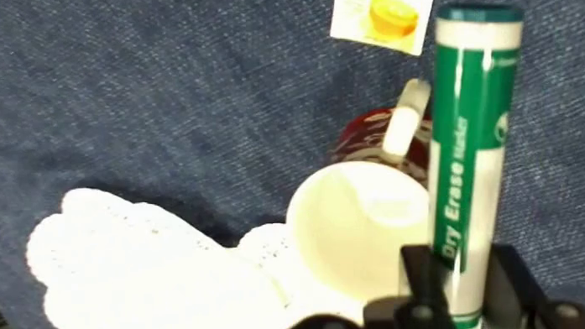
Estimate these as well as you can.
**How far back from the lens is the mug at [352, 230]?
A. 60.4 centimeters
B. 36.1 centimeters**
B

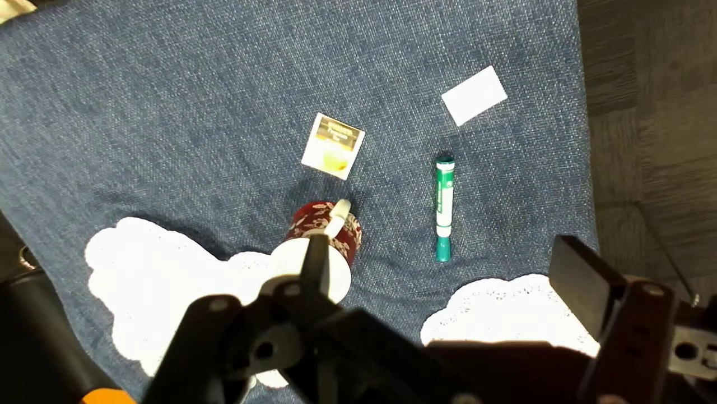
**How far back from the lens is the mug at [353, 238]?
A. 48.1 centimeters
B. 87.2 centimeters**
A

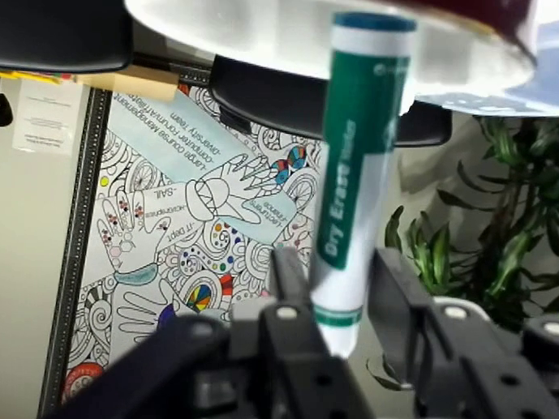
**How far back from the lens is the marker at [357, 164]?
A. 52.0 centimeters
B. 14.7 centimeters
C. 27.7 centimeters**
B

